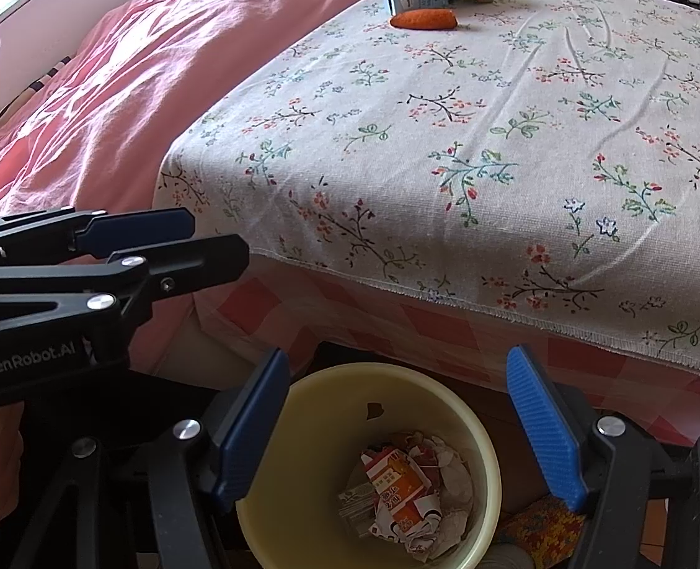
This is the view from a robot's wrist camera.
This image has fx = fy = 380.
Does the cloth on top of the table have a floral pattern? Yes, the cloth on top of the table has a floral pattern.
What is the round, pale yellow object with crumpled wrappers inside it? A waste bin
Measure the straight-line distance from the bin located at (274, 555) to pixel (405, 135). [centimeters] Round it. 33
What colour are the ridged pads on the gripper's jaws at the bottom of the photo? The ridged pads on the gripper's jaws are blue.
